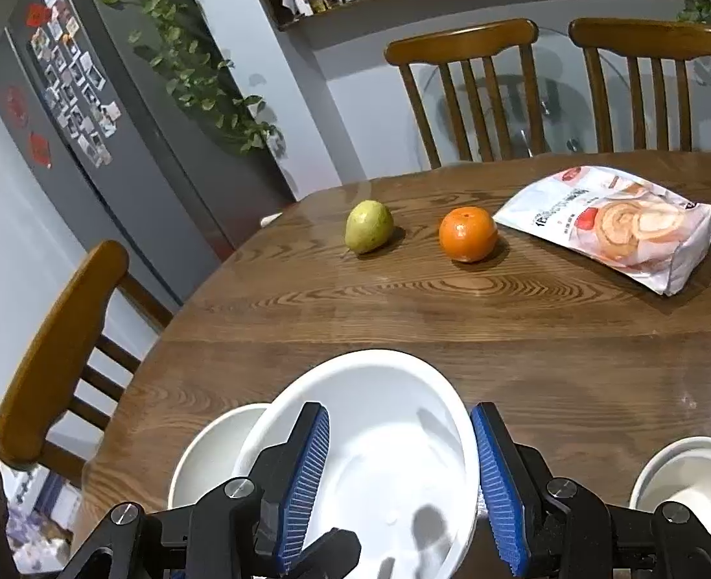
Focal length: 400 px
I'd like the distance from the camera to point (553, 398). [inches] Number only.
Answer:
10.4
Please compute the straight-line distance between the snack packet @ (614, 226) and the round wooden table @ (530, 333). [inches] Number only.
Answer:
4.9
Along the viewing direction, how far away is the grey fridge @ (96, 124)? [inches] Number only.
Answer:
38.9
does the camera sit more than 4 inches from point (201, 504)
Answer yes or no.
Answer:
no
Depth estimate for the small bowl @ (706, 489), please. [inches] Number only.
Answer:
5.7
Straight-line distance, the small bowl @ (706, 489) to the grey fridge @ (96, 124)? [inches] Number only.
Answer:
57.9
